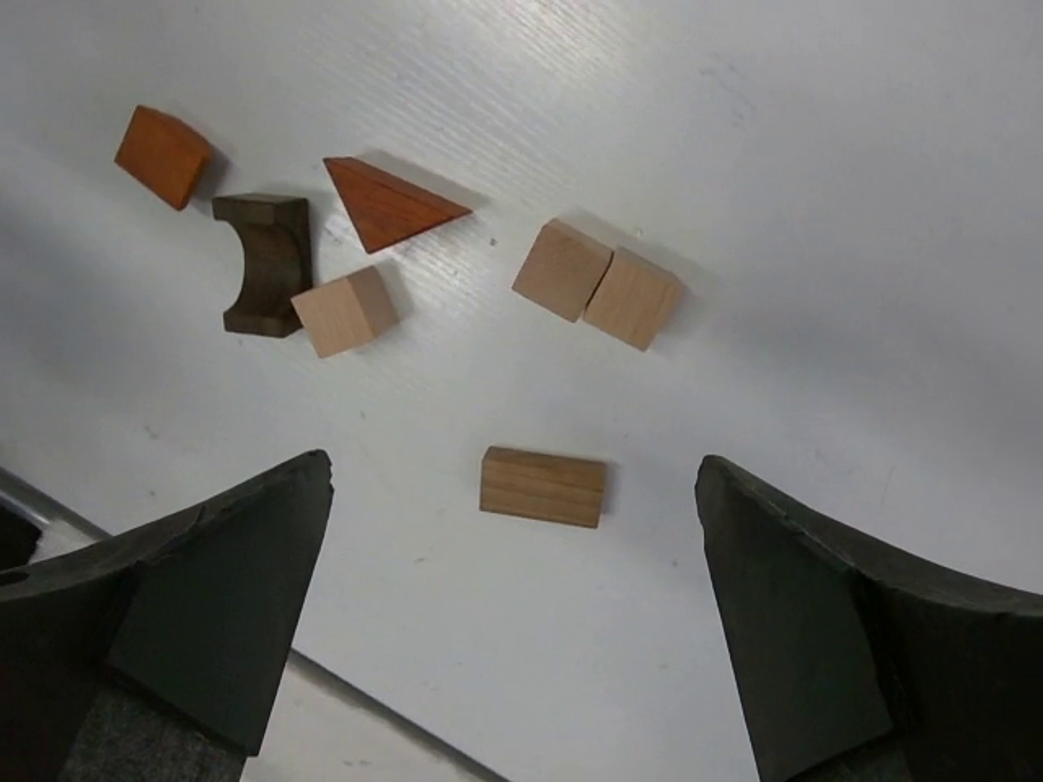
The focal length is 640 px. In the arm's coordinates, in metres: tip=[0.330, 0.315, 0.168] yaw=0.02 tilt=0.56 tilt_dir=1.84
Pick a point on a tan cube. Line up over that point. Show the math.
Tan cube: pixel (349, 310)
Where the gripper would land: (578, 319)
Gap right in the image ≈ -0.095 m
Gap up in the image ≈ 0.008 m
Image right, in the arm's axes = (cos(yaw), sin(yaw)) = (cos(0.02), sin(0.02)) = (1.000, 0.020)
Image up, in the arm's axes = (-sin(yaw), cos(yaw)) = (-0.020, 1.000)
Move = gap right × image right + gap up × image up = -0.095 × (1.000, 0.020) + 0.008 × (-0.020, 1.000) = (-0.095, 0.006) m
New position = tip + move = (0.330, 0.315) + (-0.095, 0.006) = (0.235, 0.321) m
Distance to move = √((-0.095)² + 0.006²) = 0.095 m
Lined up before moving (within 0.02 m)? 0.095 ≥ 0.02, so no
